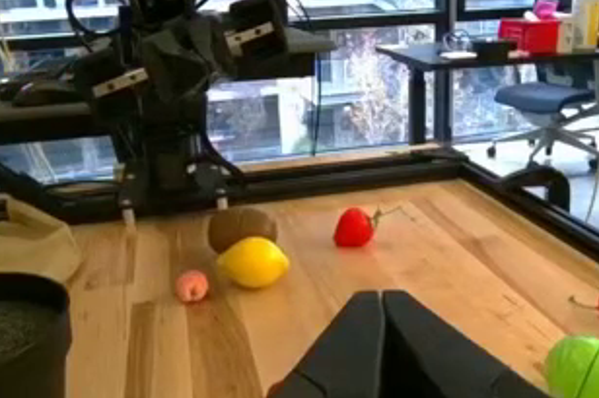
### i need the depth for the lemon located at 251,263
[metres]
Depth: 0.514 metres.

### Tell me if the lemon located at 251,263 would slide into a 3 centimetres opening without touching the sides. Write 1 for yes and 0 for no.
0

